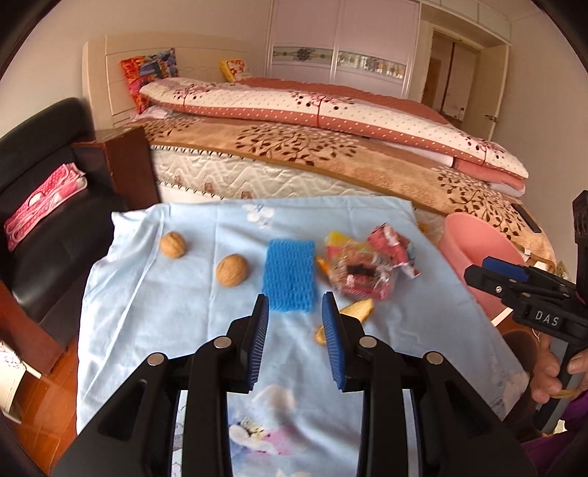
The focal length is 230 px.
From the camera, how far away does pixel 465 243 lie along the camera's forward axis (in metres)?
0.408

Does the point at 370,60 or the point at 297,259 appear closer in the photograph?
the point at 297,259

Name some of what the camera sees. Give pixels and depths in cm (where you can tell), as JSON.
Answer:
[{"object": "pink bucket", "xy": [478, 250], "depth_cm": 39.6}, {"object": "light blue cloth", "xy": [154, 312], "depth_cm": 20.4}, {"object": "blue foam net", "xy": [290, 274]}, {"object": "clear red wrapper", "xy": [358, 273]}, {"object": "brown cabinet", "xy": [125, 161], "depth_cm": 59.4}, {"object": "bed", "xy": [331, 154], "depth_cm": 57.3}]

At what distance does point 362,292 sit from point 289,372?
0.119m

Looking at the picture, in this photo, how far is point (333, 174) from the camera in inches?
21.73

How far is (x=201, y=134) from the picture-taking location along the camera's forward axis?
0.665 metres

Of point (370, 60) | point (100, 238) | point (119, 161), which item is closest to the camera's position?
point (100, 238)

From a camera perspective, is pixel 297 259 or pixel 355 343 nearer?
pixel 355 343

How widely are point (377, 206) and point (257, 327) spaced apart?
36.3cm

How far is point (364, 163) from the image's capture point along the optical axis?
55.8cm

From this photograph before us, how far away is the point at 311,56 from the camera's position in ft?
6.714

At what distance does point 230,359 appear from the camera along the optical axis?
2.90 inches

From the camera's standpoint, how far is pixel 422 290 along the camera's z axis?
26.7 centimetres

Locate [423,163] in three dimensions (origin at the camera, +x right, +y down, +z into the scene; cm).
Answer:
(41.1, -25.3, 60.9)

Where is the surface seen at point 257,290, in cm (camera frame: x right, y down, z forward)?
(-4.3, 5.4, 24.9)

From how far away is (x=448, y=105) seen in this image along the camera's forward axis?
7.934ft

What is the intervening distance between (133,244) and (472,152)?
93.6cm

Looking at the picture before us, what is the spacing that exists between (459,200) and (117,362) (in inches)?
29.43
